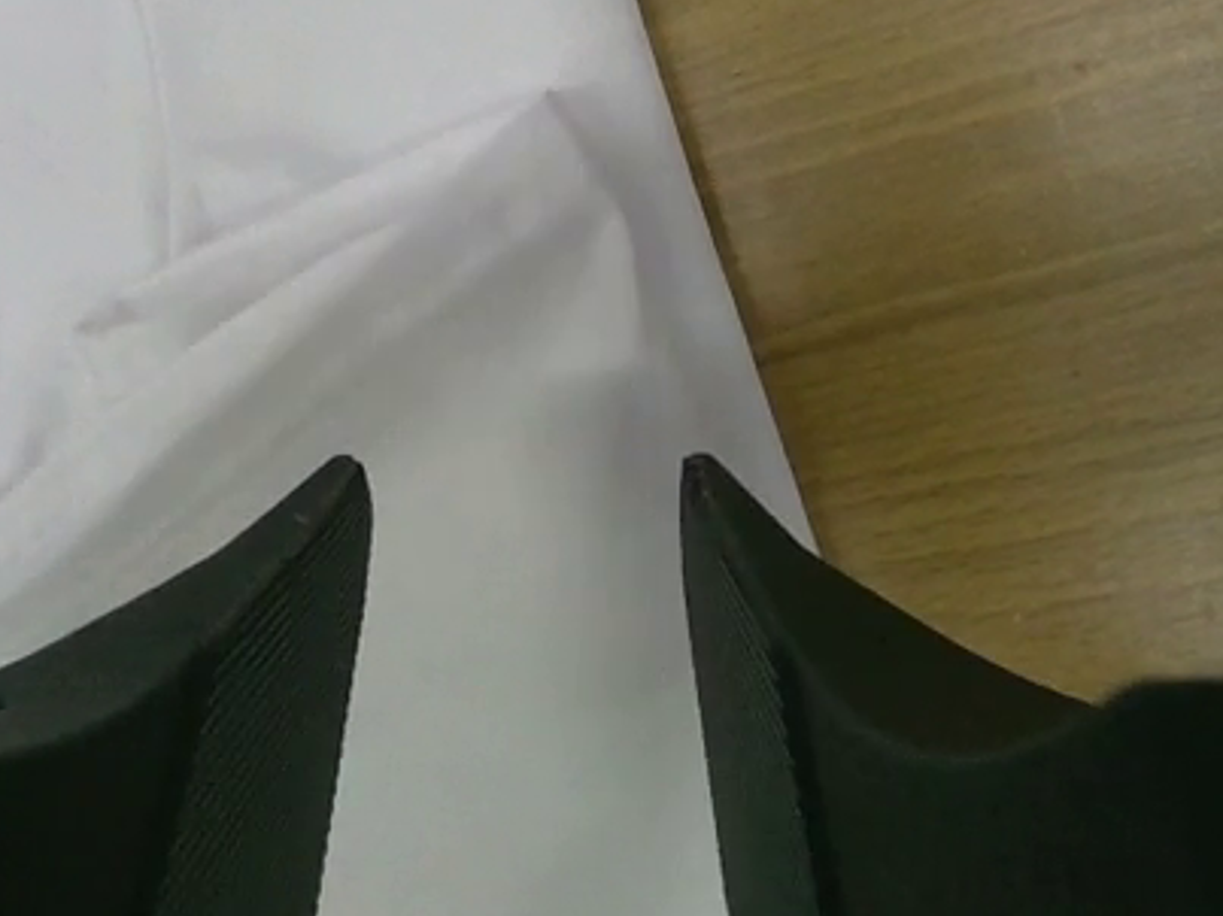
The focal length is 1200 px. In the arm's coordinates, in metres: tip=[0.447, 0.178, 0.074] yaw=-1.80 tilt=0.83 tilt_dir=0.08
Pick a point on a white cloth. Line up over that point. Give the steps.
White cloth: pixel (128, 116)
Spot straight below the gripper: (633, 414)
Offset right in the image: about -0.096 m
Offset up in the image: about 0.052 m
Image right, in the arm's axes = (cos(yaw), sin(yaw)) = (cos(-1.80), sin(-1.80)) = (-0.227, -0.974)
Image up, in the arm's axes = (-sin(yaw), cos(yaw)) = (0.974, -0.227)
Move = offset right * image right + offset up * image up = -0.096 * (-0.227, -0.974) + 0.052 * (0.974, -0.227) = (0.072, 0.082) m
Goal = tip + move = (0.447, 0.178) + (0.072, 0.082) = (0.519, 0.260) m
Distance to move = sqrt(0.072^2 + 0.082^2) = 0.109 m
Already lined up (within 0.02 m)? 0.109 >= 0.02, so no
